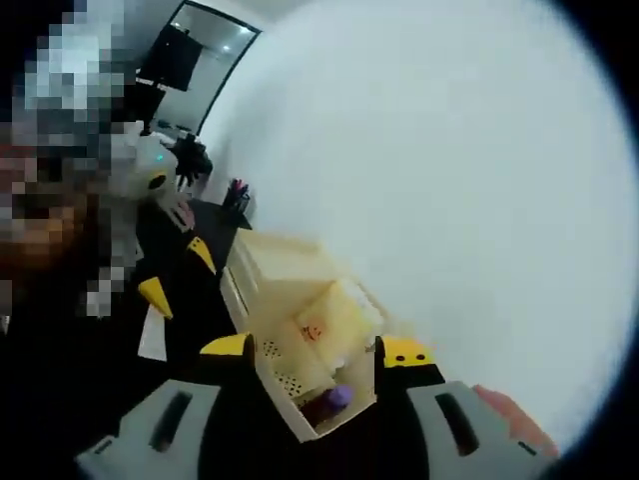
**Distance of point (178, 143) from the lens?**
Roughly 1067 millimetres.

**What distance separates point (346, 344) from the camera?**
Roughly 311 millimetres.

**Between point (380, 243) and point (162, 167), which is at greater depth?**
Point (380, 243).

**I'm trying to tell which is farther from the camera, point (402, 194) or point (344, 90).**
Point (344, 90).

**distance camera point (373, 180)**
Roughly 432 millimetres.

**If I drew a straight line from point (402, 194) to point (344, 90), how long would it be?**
Roughly 395 millimetres.

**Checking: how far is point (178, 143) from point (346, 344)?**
Roughly 1461 millimetres.

